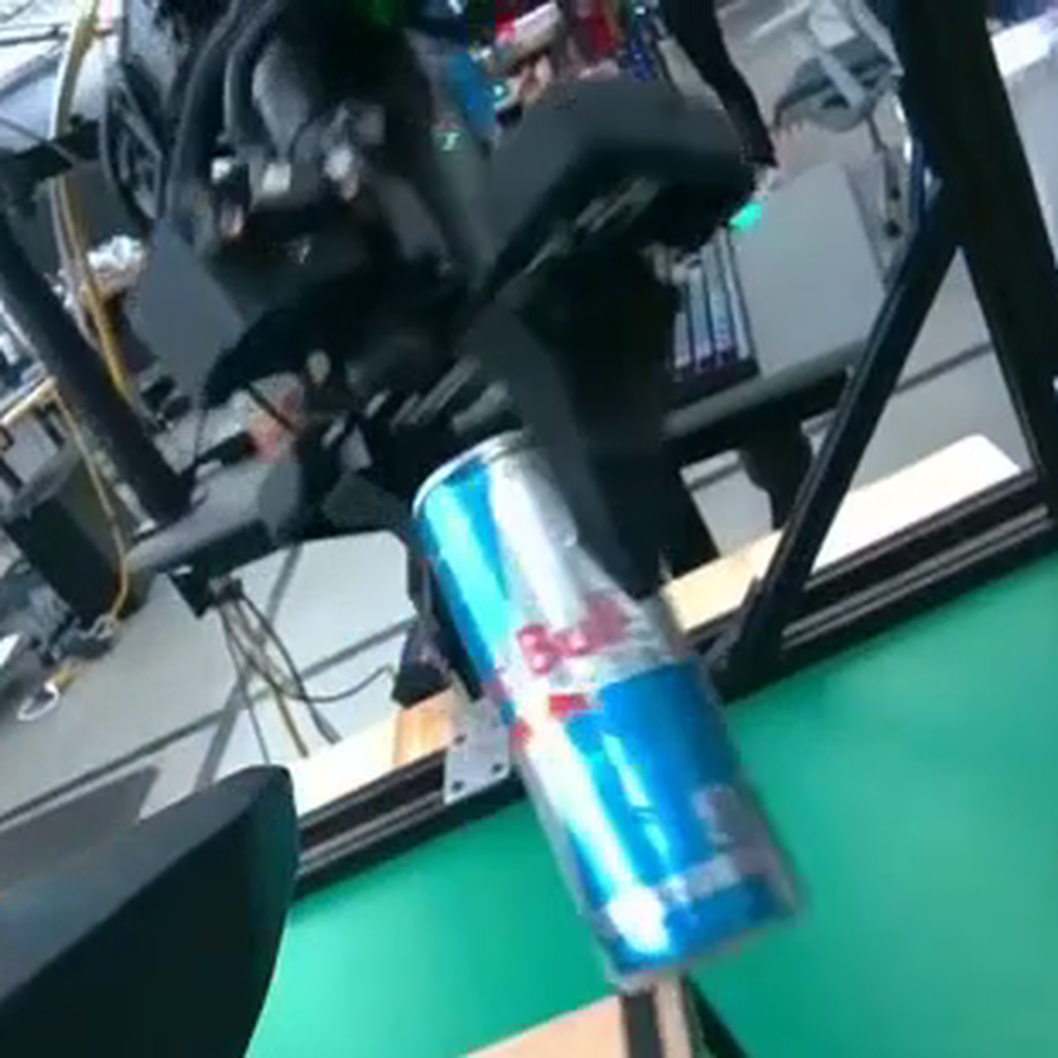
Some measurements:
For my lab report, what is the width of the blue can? 1.9 inches
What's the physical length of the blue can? 5.2 inches
